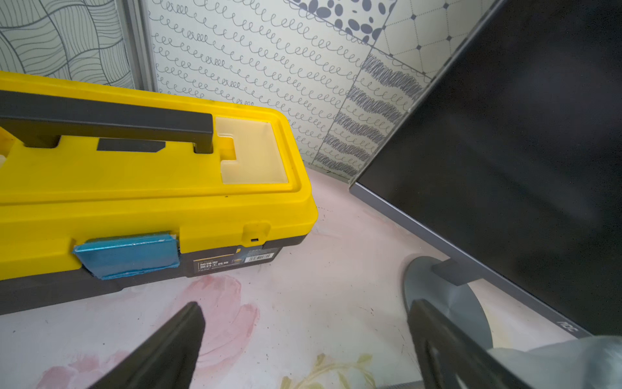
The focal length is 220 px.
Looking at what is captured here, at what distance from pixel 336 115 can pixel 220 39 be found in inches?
9.98

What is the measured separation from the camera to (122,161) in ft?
0.60

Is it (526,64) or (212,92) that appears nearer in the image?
(526,64)

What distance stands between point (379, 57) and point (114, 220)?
1.386 feet

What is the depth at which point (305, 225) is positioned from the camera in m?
0.24

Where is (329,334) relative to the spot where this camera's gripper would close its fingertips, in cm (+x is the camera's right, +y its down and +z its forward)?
(3.4, 15.7, 23.7)

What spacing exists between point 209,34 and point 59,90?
0.27m

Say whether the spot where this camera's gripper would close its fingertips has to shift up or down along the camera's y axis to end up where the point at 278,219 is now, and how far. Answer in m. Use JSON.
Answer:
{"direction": "up", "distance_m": 0.021}

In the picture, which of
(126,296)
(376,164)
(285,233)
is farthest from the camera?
(126,296)

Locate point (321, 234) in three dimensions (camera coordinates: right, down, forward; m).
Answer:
(0.028, 0.083, 0.432)

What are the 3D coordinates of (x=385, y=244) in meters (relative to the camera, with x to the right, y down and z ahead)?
(0.171, 0.113, 0.477)

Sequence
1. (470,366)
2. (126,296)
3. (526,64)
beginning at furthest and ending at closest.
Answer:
(126,296) → (526,64) → (470,366)

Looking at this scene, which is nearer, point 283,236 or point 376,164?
point 376,164

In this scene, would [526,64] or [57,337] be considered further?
[57,337]

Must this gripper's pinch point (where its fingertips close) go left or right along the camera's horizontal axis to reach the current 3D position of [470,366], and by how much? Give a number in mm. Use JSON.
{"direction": "right", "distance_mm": 47}

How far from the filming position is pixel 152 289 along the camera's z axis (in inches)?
11.20

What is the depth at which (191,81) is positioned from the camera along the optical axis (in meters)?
0.46

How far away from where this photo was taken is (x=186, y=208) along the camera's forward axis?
7.02 inches

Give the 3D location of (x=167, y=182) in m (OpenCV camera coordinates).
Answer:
(-0.119, -0.005, 0.186)

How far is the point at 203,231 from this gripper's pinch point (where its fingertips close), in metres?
0.14

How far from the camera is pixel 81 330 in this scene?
0.793 feet

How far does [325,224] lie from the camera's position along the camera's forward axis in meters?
0.45

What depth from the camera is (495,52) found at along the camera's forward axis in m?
0.14

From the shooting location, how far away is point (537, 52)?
13.9cm

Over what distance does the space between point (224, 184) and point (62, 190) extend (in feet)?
0.36

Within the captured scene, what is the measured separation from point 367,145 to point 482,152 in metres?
0.33

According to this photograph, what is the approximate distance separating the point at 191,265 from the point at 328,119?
363mm
